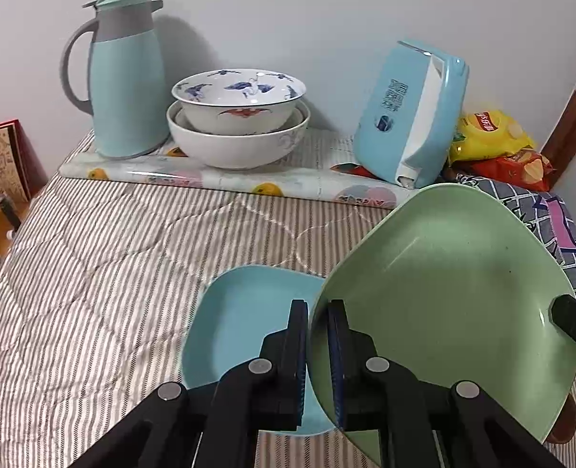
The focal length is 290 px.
(1) Compute the depth of pixel (536, 318) in camera coordinates. Give it in cm.
Solution: 11.9 cm.
(2) Quick one: how much further out is pixel (114, 320) than pixel (436, 343) in cm?
Solution: 12.0 cm.
(3) Kindly provide the distance between pixel (186, 424) and pixel (232, 111). Give it in cm.
Solution: 30.0 cm.
(4) distance from camera to pixel (193, 328) in cm?
Solution: 22.0 cm.
(5) Of pixel (232, 111) and pixel (186, 424), which has the smaller depth?
Solution: Pixel (186, 424).
(6) distance from camera to pixel (299, 449) in cm?
Solution: 19.1 cm.
(7) What's the spatial distance between pixel (114, 320) and pixel (299, 449) in cm?
Solution: 20.6 cm.
